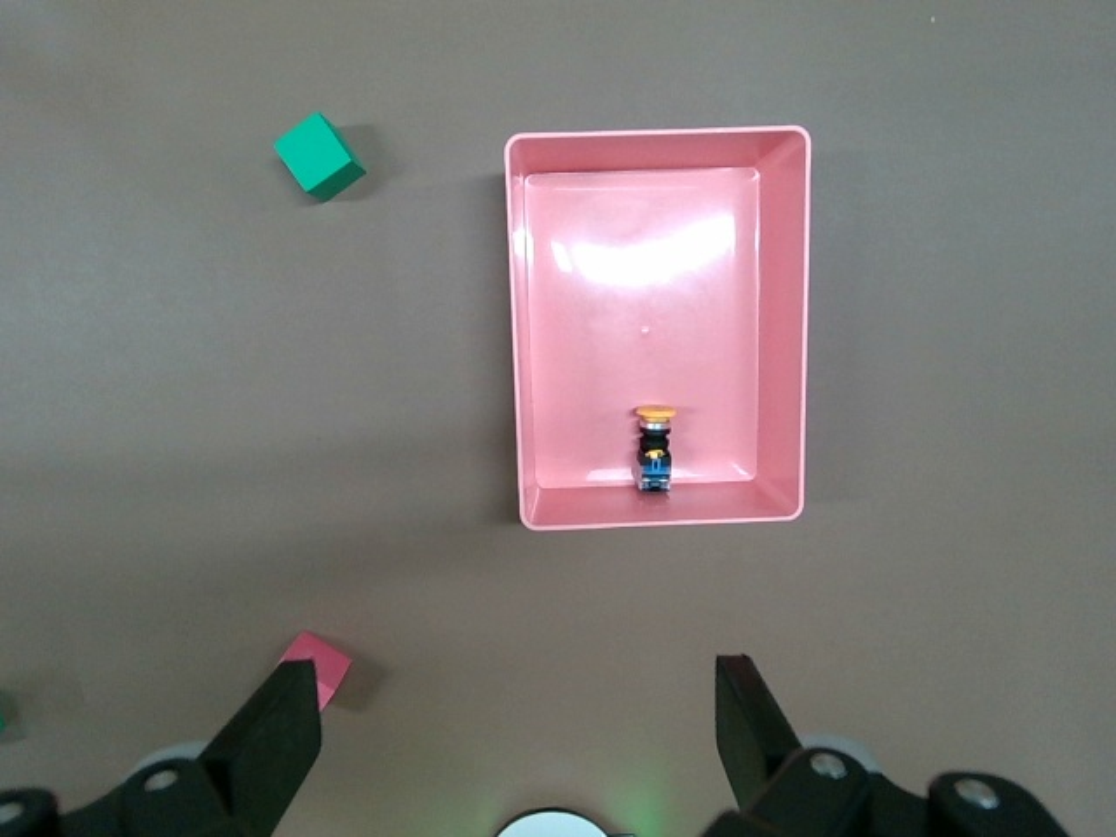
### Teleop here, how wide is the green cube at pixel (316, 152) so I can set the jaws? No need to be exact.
0.05 m

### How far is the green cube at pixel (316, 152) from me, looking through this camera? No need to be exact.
0.57 m

